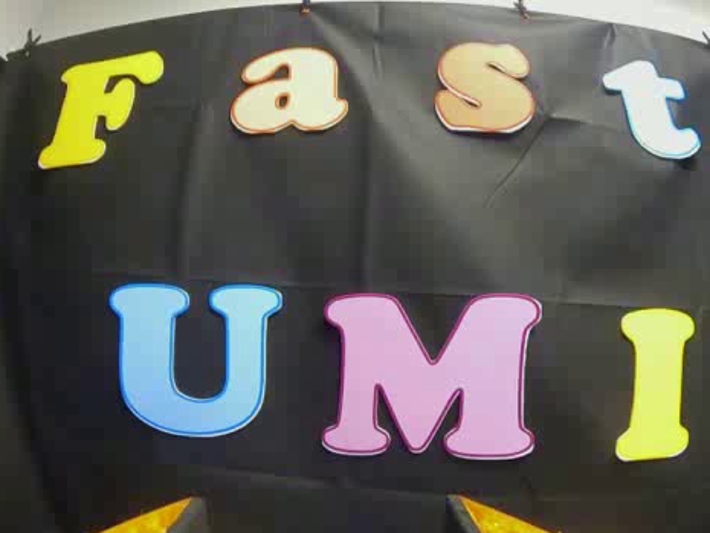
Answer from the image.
Which of the spot at pixel (640, 445) and the spot at pixel (672, 162) is at the front, depth-wise?

spot at pixel (640, 445)

When you look at this picture and think about how far things are from the camera, which would you say is nearer, the spot at pixel (451, 162) or the spot at pixel (567, 362)?

spot at pixel (567, 362)

I want to know how far the spot at pixel (451, 162) is from the spot at pixel (551, 136). In m, please. Digits only.

0.223

Range to the spot at pixel (551, 136), in m? Digits only.

0.872

How far from the camera would you say the spot at pixel (347, 103) is, in m? Digits only.

0.920

